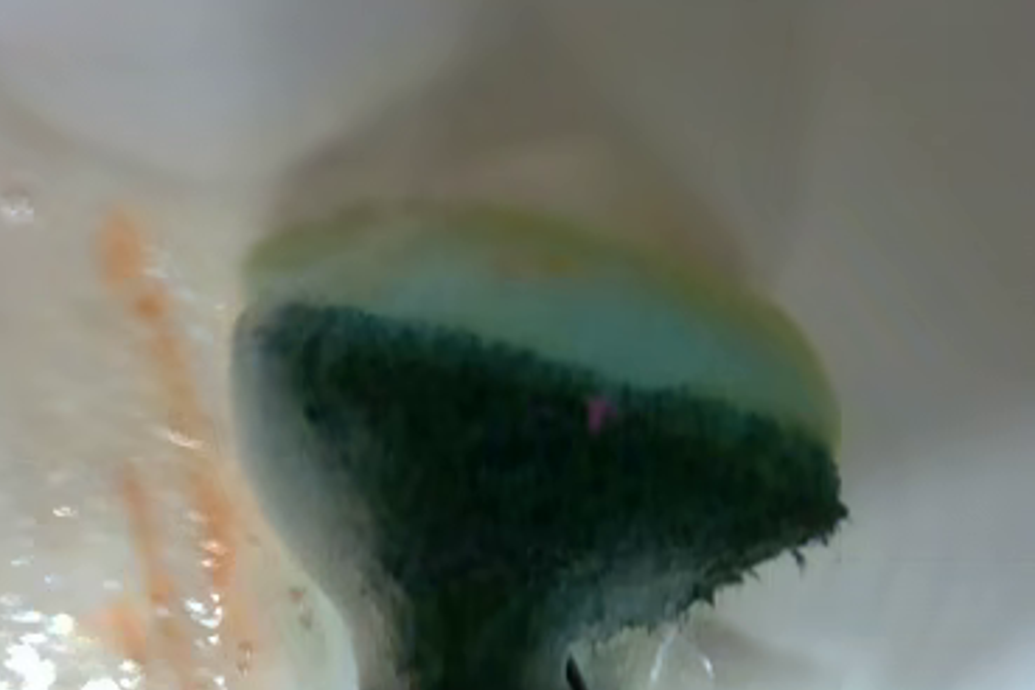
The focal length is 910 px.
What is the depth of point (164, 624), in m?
0.096
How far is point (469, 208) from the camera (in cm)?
8.7
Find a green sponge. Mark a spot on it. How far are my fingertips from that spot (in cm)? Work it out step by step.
Where the fingertips would meet: pixel (475, 657), depth ≈ 9.5 cm
Green sponge: pixel (467, 337), depth ≈ 8.3 cm
Ahead = object depth - fingertip depth = 8.3 - 9.5 = -1.2 cm
Right of the fingertips ≈ -0.1 cm
Down from the fingertips ≈ -3.3 cm
Straight-line distance = √(ahead² + right² + down²) = √((-1.2)² + (-0.1)² + (-3.3)²) = 3.5 cm
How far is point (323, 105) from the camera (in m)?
0.084
